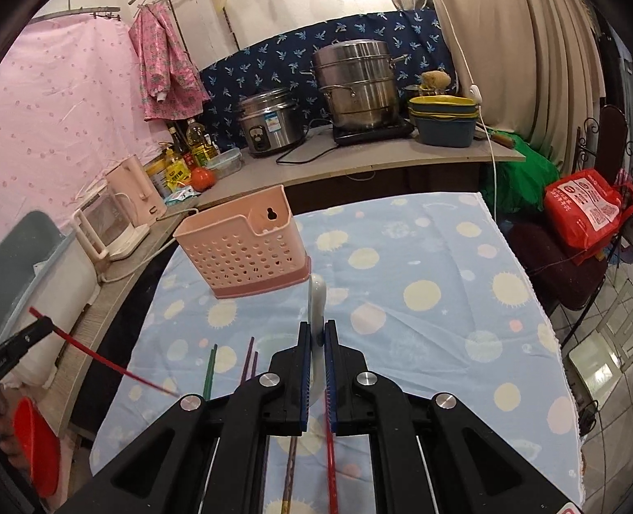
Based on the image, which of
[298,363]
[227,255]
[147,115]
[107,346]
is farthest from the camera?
[147,115]

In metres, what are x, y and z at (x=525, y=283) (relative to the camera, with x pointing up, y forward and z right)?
(-0.036, 0.279, 0.306)

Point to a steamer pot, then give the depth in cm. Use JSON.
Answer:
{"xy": [355, 89], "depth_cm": 67.4}

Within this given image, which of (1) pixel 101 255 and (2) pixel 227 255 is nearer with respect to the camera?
(2) pixel 227 255

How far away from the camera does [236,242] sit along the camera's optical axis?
0.357 m

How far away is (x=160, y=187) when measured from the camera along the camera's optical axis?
0.901 meters

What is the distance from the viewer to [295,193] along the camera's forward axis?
0.809 meters

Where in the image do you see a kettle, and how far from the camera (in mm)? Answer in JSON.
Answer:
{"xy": [110, 220], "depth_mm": 559}

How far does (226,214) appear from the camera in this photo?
0.396 m

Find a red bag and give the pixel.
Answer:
(583, 209)

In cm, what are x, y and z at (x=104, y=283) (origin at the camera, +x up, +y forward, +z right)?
(-6.5, 51.8, -58.4)

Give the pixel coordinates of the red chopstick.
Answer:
(111, 365)

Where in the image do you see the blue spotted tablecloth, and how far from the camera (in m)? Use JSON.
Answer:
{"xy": [439, 278], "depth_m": 0.334}

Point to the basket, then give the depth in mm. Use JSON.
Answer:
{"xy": [243, 254], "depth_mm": 372}

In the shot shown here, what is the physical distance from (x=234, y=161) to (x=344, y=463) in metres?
0.967

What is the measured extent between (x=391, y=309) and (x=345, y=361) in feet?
0.834

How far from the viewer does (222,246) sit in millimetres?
361

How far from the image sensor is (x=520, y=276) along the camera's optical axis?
0.290m

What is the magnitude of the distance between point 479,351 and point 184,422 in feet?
0.980

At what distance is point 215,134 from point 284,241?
117.2 centimetres

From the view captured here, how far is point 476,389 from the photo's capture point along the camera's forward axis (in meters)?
0.205

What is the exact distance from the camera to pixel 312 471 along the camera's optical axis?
0.190 metres

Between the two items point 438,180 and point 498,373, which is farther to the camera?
point 438,180
